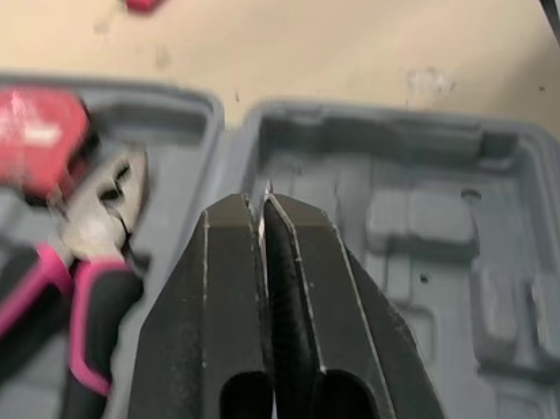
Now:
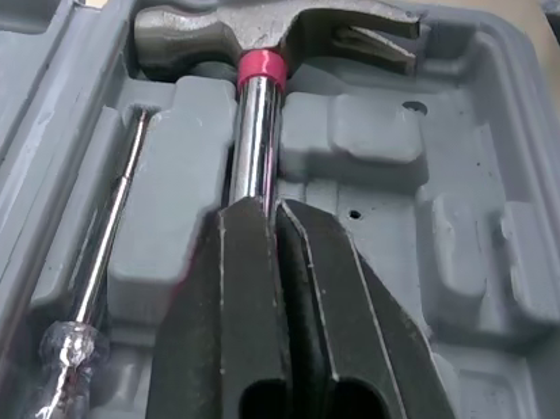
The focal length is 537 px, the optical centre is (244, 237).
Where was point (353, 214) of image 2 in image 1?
[422, 280]
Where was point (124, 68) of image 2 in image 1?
[255, 172]
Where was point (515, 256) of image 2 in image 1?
[541, 312]
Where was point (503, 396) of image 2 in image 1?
[534, 413]
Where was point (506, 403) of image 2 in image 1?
[536, 418]
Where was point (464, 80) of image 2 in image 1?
[511, 174]
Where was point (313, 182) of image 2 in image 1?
[393, 256]
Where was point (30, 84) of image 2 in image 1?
[194, 187]
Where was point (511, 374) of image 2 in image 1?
[541, 398]
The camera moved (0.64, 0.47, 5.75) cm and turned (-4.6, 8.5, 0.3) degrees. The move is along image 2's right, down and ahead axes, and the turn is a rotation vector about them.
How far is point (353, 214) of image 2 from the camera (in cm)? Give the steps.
Same point in image 1: (422, 280)
Lens distortion: small
Without the rotation = (422, 280) rotated by (4.6, -8.5, -0.3) degrees = (337, 235)
Parallax in y = 235 - 214 = 21 px
Pixels from centre = 235 - 237 = -2 px
Depth = (focal length * move down - pixels from centre * move ahead) / parallax = (537 * 0.47 - (-2) * 5.75) / 21 = (252.39 - (-11.5)) / 21 = 263.89 / 21 = 12.6 cm
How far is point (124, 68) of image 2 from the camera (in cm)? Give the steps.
Same point in image 1: (255, 172)
Lens distortion: small
Without the rotation = (255, 172) rotated by (4.6, -8.5, -0.3) degrees = (174, 127)
Parallax in y = 127 - 68 = 59 px
Pixels from centre = 127 - 237 = -110 px
Depth = (focal length * move down - pixels from centre * move ahead) / parallax = (537 * 0.47 - (-110) * 5.75) / 59 = (252.39 - (-632.5)) / 59 = 884.89 / 59 = 15.0 cm
